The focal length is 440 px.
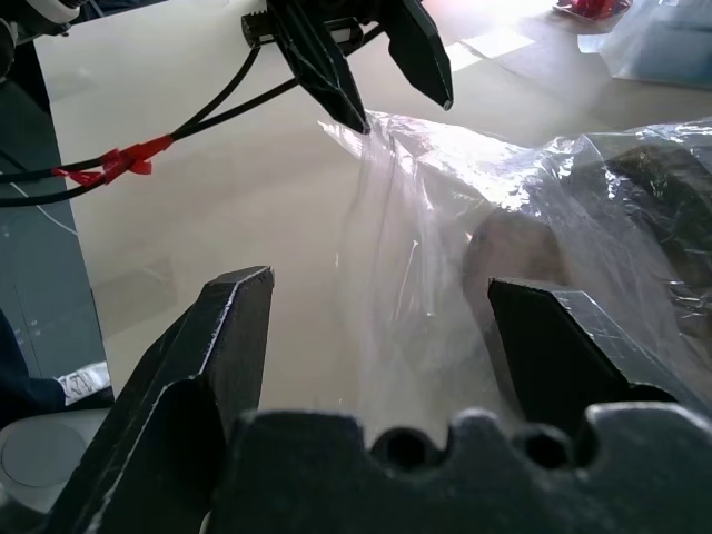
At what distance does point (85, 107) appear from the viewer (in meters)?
0.411

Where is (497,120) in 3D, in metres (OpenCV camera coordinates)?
(0.109, -0.107, 0.322)

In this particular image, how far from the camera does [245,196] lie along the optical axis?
30.1 cm

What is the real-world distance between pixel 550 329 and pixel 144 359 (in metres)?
0.066

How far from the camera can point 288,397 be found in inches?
7.83

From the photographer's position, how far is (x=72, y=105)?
1.362 ft

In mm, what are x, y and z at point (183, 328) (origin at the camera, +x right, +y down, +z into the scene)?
(-26, 10, 67)

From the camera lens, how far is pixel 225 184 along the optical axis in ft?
1.018

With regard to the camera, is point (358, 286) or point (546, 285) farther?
point (358, 286)

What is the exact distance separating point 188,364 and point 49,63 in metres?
0.571

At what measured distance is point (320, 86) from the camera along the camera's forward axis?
195 millimetres

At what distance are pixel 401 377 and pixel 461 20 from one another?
0.419 metres

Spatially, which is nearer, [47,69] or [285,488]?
[285,488]

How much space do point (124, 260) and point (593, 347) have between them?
10.88 inches

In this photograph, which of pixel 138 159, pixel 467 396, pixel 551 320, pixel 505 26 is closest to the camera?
pixel 551 320

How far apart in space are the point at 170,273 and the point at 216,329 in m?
0.217

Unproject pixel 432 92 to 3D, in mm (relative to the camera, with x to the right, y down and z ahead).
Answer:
(40, -85, 213)

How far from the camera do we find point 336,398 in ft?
0.639

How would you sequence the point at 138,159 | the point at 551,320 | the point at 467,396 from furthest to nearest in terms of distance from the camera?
the point at 138,159 → the point at 467,396 → the point at 551,320

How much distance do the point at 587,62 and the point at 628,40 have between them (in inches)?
1.58

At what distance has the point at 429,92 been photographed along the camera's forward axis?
21.4 centimetres

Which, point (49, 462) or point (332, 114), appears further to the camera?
point (49, 462)

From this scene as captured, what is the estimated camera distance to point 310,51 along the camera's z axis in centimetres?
19.0
